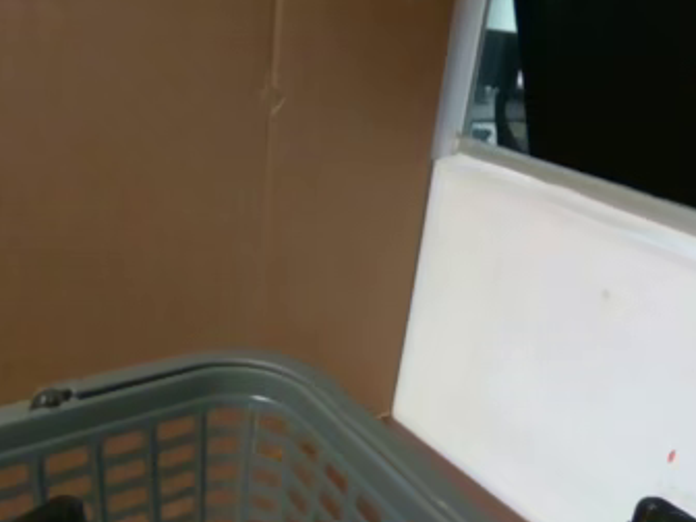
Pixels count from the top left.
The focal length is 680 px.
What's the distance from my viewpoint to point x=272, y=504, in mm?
Around 481 millimetres.
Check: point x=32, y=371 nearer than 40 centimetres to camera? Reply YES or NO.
NO.
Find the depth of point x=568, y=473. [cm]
Around 69.1 centimetres.
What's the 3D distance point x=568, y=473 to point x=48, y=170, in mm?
Around 570 millimetres.
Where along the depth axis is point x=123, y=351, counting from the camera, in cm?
Around 60.1 centimetres.
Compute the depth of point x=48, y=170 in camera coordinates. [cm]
Around 50.6 centimetres.
